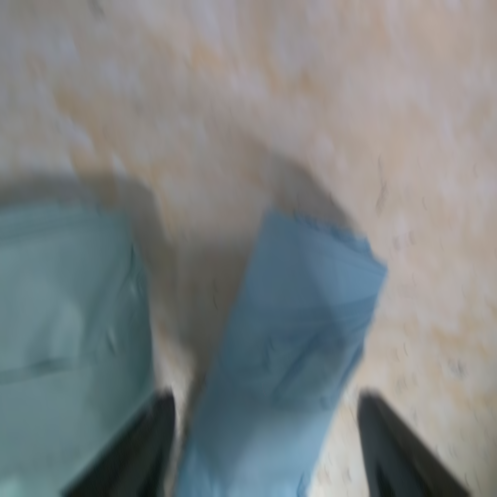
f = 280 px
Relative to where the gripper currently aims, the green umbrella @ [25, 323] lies 85 millimetres to the left and 24 millimetres up.
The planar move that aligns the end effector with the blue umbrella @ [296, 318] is 9 millimetres to the right and 21 millimetres up.
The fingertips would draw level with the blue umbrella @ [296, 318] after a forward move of 18 millimetres.
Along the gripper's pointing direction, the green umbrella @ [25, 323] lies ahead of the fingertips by 13 millimetres.
